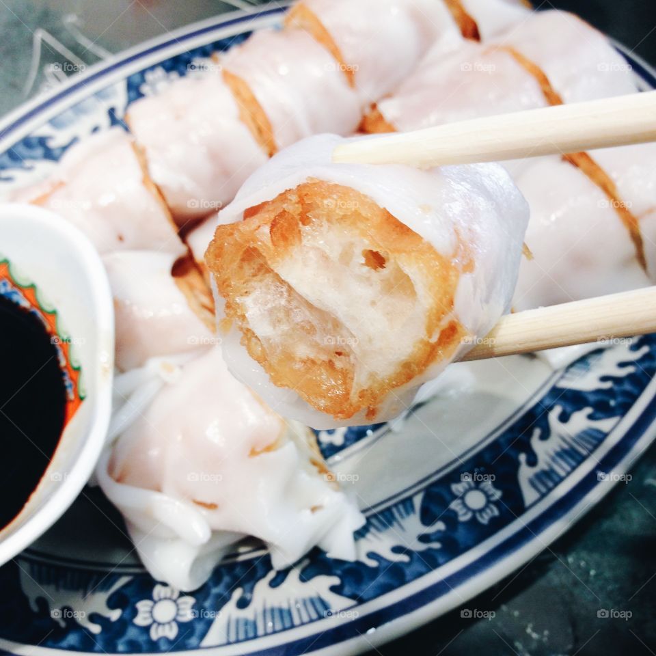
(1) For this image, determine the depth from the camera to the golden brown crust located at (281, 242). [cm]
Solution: about 13.7 centimeters
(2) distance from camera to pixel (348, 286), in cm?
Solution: about 13.7 centimeters
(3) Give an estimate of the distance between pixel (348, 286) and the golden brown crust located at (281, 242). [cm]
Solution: about 1.1 centimeters
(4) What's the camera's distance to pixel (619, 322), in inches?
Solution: about 5.5 inches
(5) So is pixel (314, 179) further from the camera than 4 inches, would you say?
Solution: yes
